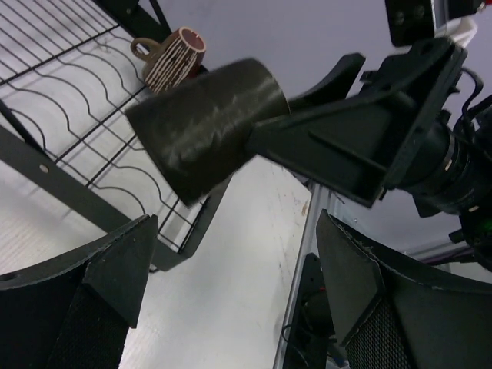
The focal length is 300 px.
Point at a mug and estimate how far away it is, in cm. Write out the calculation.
Position in the image: (174, 59)
Opposite edges: (144, 67), (203, 41)
Apparent size = sqrt((203 - 144)^2 + (67 - 41)^2) = 64 px
Actual size ≈ 9.0 cm
Distance from the camera = focal length * actual size / apparent size = 300 * 9.0 / 64 = 42.2 cm
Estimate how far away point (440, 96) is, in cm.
16.3
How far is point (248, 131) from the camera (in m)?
0.16
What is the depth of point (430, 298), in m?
0.07
